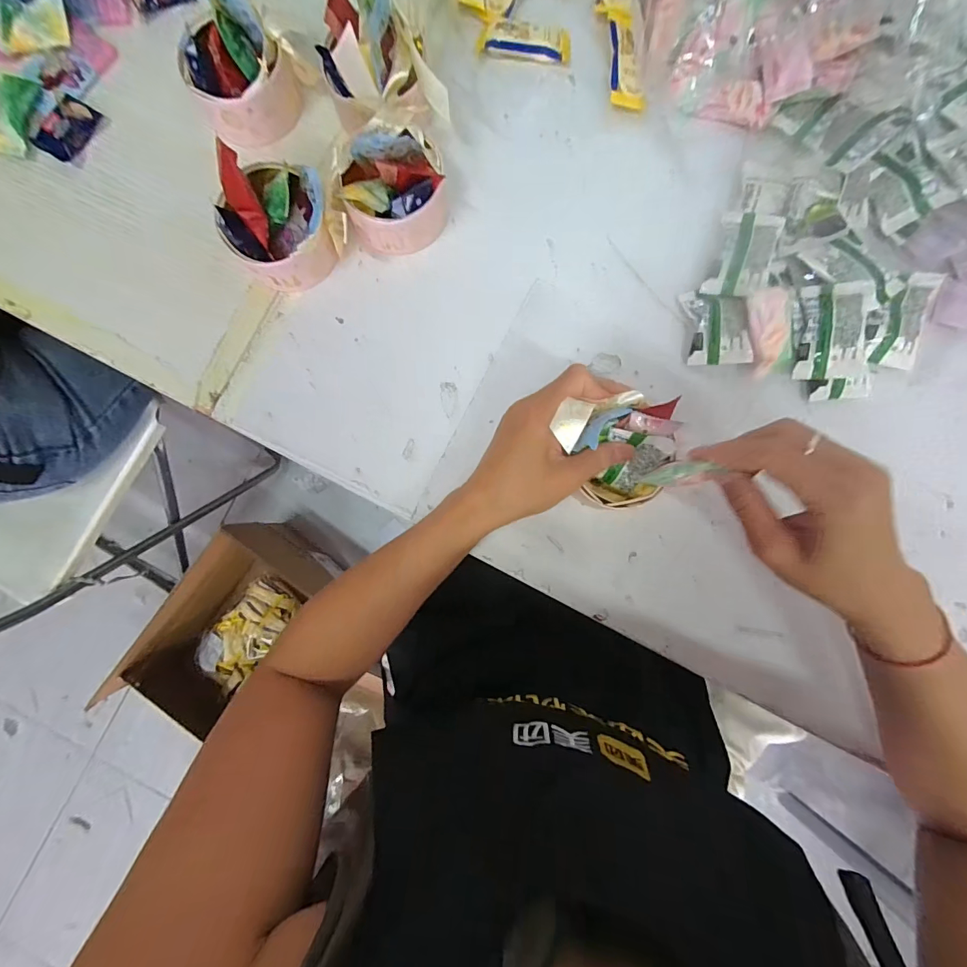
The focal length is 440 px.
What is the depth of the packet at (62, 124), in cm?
37.7
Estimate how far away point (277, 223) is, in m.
0.304
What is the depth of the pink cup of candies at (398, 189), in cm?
33.6
